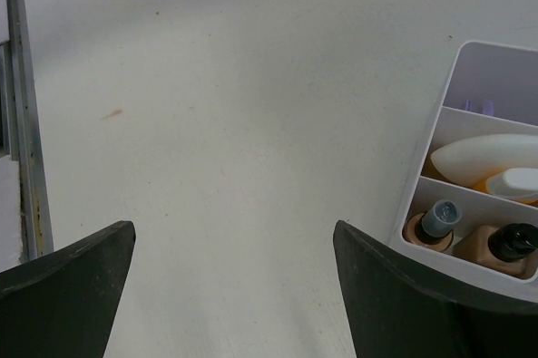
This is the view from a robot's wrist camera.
(1) Suppose you stand behind the camera facing the same way. Which shoulder, left or right, is the white cap near (514, 184) closer to? Format: JSON
Solution: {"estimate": "right"}
(2) To spot the white cap near (514, 184) near the beginning of an edge-to-edge sweep of the photo, should the sweep begin at the right or left edge? Format: JSON
Solution: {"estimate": "right"}
